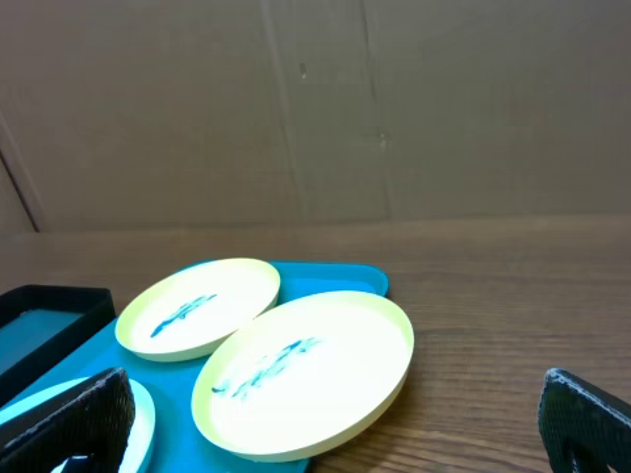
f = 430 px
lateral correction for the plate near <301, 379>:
left
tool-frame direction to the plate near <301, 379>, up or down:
down
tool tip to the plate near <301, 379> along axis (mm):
202
